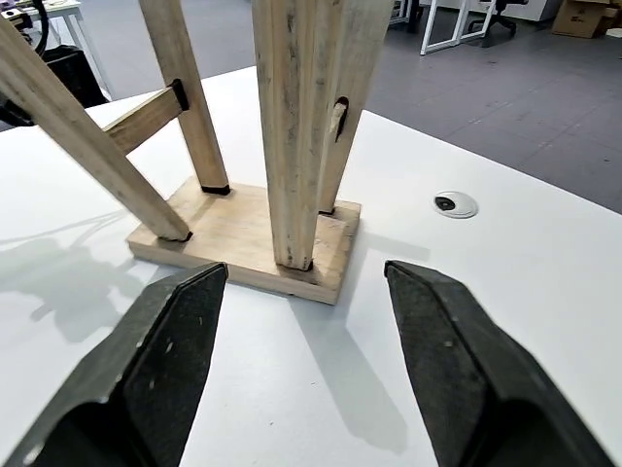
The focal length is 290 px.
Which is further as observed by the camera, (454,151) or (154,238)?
(454,151)

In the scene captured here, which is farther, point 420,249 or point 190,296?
point 420,249

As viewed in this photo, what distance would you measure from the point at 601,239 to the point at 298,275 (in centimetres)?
34.5

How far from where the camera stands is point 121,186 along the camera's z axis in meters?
0.237

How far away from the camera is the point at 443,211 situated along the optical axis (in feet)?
1.217

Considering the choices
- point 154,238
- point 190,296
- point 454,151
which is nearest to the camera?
point 190,296

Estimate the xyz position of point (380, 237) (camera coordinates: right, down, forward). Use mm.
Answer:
(84, -16, 344)

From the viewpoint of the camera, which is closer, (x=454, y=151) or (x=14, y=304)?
(x=14, y=304)

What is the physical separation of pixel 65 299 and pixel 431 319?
360 millimetres

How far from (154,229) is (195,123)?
0.115 m

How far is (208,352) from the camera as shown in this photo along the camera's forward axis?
0.086 m

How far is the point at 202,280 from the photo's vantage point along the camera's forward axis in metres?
0.084

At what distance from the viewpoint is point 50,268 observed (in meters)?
0.327

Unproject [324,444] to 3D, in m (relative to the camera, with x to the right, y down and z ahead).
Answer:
(0.011, 0.134, 0.206)

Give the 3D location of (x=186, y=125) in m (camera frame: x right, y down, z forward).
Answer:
(-0.126, -0.130, 0.303)

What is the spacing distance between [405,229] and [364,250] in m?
0.063

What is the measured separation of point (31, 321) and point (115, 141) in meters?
0.201

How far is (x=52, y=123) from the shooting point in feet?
0.628

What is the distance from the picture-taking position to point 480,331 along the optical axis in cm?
6.0

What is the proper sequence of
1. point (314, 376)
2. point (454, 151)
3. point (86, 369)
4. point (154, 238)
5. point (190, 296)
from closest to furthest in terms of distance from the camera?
point (86, 369) → point (190, 296) → point (314, 376) → point (154, 238) → point (454, 151)

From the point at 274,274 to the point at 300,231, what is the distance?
0.202 feet

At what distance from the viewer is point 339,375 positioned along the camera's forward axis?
0.237 metres

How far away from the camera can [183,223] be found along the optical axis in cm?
30.3
